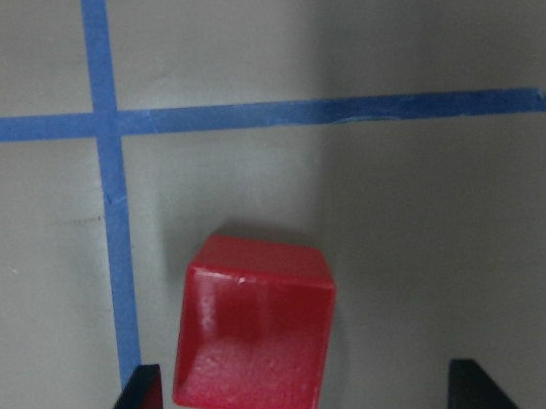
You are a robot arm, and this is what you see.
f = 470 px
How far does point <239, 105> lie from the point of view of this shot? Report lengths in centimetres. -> That's 19.1 centimetres.
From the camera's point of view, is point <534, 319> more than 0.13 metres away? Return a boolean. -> True
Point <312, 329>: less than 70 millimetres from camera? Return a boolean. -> False
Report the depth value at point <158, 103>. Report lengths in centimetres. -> That's 19.1 centimetres.
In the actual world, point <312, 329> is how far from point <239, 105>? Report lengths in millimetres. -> My estimate is 93 millimetres.
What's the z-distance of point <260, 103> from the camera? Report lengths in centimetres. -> I'd say 19.1 centimetres.
